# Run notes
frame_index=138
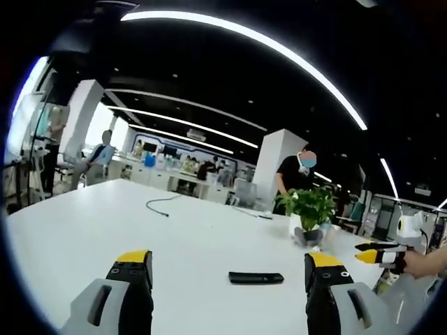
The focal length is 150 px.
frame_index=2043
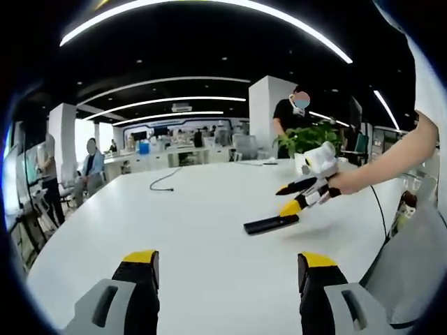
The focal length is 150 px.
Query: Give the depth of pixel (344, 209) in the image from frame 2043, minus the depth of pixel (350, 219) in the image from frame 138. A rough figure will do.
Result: -34 inches.
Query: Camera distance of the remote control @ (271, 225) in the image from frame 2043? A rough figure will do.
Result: 13 inches.
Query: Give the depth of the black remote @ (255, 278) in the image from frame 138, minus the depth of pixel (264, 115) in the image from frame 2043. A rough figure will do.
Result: -105 inches.
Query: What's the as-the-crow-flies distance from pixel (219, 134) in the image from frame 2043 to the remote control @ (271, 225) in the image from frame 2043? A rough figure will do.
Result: 132 inches.
